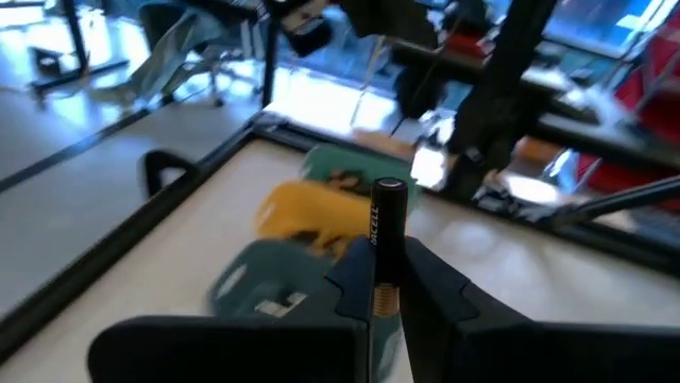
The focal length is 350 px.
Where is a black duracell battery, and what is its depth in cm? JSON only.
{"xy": [390, 187], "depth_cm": 9.5}
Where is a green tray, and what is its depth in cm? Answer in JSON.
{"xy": [329, 157], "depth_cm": 49.8}
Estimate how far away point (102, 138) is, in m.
1.876
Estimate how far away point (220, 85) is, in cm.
260.9
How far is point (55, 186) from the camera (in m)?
1.540
